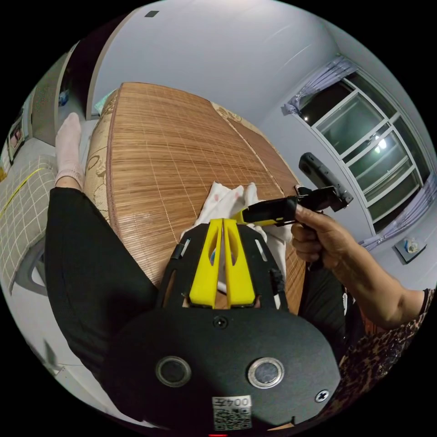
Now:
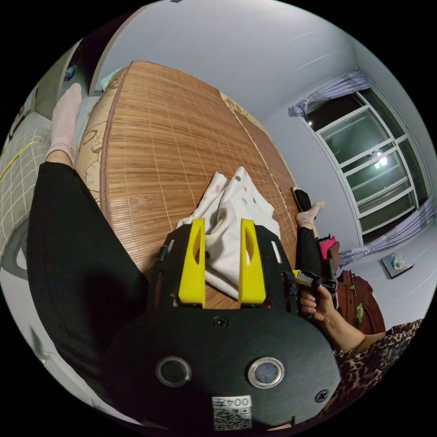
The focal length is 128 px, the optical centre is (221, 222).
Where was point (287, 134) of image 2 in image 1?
[284, 134]
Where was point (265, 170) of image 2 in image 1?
[264, 173]
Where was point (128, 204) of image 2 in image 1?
[134, 220]
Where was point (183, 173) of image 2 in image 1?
[182, 187]
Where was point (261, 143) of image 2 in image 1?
[258, 147]
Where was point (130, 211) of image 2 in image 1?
[137, 226]
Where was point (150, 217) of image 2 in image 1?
[155, 229]
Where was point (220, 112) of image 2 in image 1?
[213, 123]
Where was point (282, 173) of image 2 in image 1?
[283, 173]
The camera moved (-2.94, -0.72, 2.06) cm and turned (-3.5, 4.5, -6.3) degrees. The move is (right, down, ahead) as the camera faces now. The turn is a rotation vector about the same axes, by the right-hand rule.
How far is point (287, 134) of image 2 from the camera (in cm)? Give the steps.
Same point in image 1: (284, 134)
Lens distortion: too large to triangulate
Estimated depth ≈ 226.3 cm
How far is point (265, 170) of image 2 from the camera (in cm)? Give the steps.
Same point in image 1: (264, 173)
Lens distortion: too large to triangulate
Estimated depth ≈ 88.1 cm
